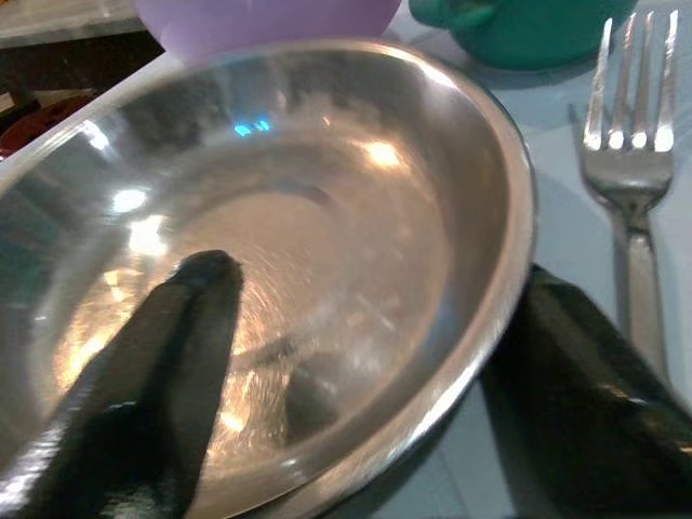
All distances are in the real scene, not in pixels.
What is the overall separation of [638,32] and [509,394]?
154 millimetres

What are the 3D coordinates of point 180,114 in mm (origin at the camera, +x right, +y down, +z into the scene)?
(-66, -55, 171)

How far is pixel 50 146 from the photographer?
0.162 metres

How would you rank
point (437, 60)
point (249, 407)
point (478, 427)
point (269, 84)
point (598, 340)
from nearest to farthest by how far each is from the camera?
point (598, 340)
point (478, 427)
point (249, 407)
point (437, 60)
point (269, 84)

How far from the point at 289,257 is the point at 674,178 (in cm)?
10.9

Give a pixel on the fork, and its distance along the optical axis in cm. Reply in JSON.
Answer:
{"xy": [627, 161], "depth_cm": 12.2}

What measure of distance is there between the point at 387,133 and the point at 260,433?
100 mm

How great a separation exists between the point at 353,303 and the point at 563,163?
0.250 feet

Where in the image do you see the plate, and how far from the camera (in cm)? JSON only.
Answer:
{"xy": [323, 215], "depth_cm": 14.6}

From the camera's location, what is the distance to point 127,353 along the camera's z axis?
0.063 metres

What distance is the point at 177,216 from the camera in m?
0.169

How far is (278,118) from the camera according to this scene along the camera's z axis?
0.173m

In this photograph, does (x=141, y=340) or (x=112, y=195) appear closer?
(x=141, y=340)

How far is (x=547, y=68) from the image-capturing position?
16.5 centimetres

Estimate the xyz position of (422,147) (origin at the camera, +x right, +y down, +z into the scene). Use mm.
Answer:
(23, -33, 136)

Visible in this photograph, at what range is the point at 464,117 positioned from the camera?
11.9 cm

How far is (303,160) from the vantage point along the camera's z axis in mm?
165

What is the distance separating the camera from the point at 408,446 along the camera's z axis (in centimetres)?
6.5

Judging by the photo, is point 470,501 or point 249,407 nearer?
point 470,501
